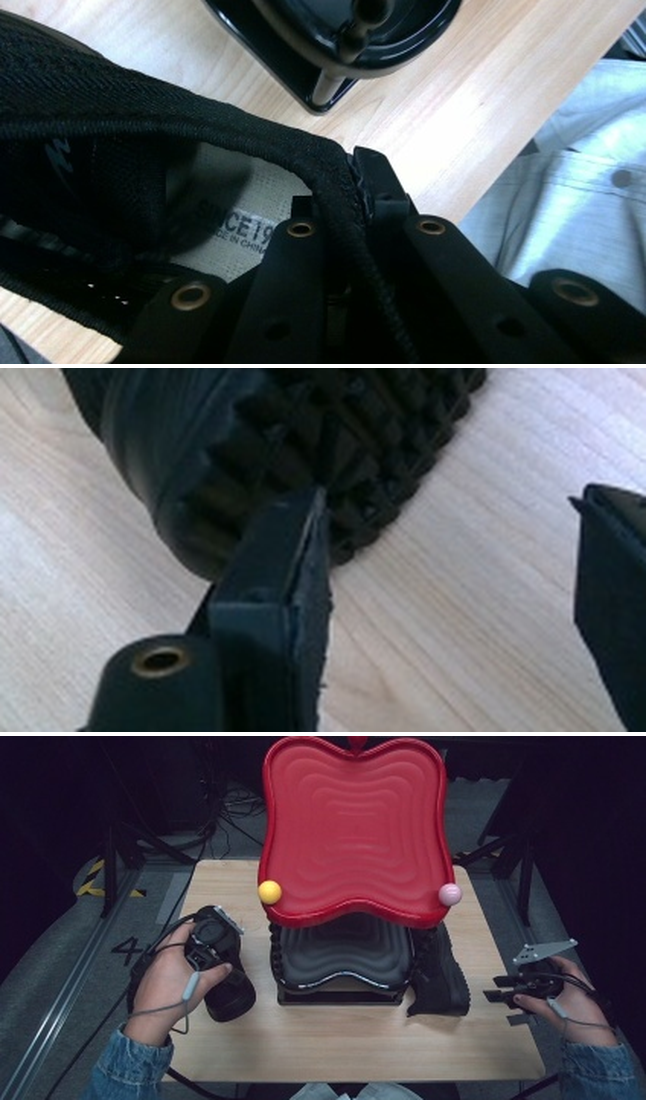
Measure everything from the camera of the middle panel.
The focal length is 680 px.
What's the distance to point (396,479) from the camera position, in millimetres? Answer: That's 176mm.
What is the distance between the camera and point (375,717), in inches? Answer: About 7.3in from the camera.
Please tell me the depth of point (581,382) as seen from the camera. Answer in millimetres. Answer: 194mm.
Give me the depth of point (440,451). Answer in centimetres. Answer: Its depth is about 19.6cm.
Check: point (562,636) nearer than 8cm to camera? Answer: no
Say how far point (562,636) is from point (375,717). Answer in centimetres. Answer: Best guess: 5.6cm.
